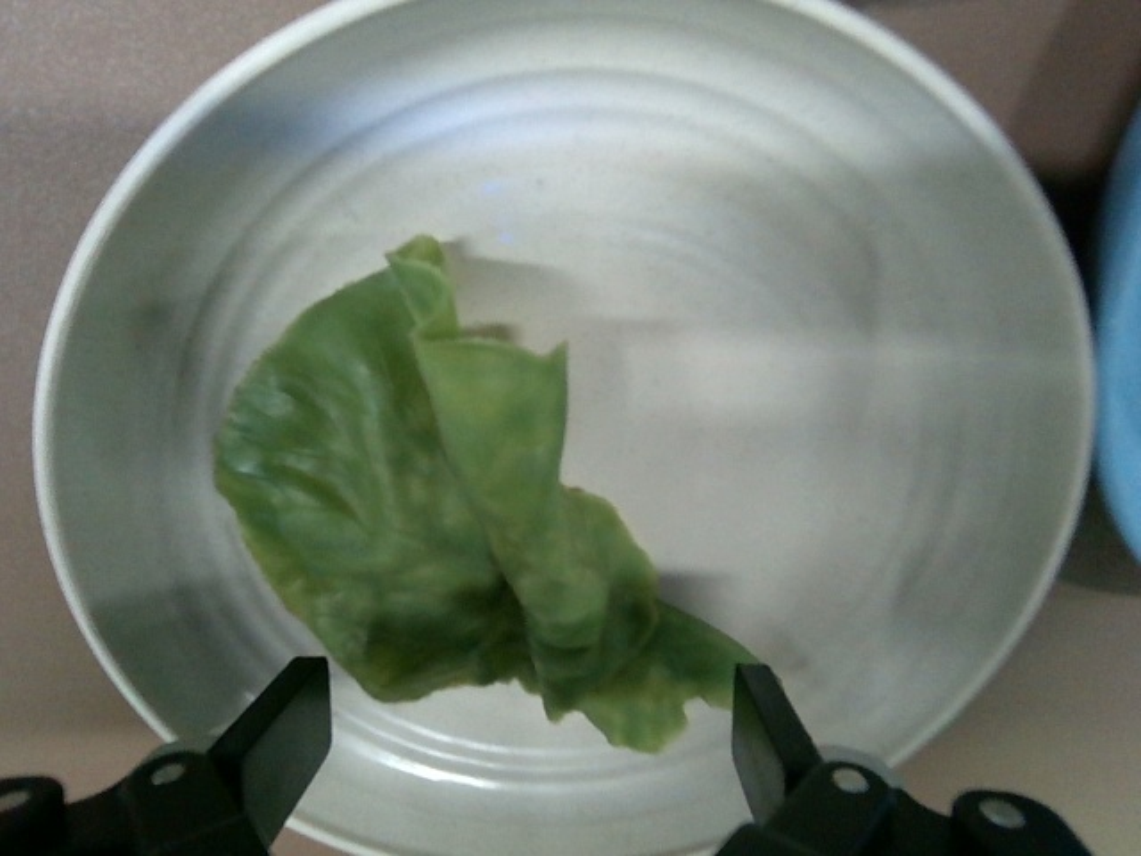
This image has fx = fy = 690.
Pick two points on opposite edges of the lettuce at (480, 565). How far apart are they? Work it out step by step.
True span ≈ 9.9 cm
Edges: (316, 305), (572, 711)
Span in pixels = √((572 − 316)² + (711 − 305)²) = 480 px
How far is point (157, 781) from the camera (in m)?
0.102
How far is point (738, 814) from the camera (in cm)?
17.4
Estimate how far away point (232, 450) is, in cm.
13.5
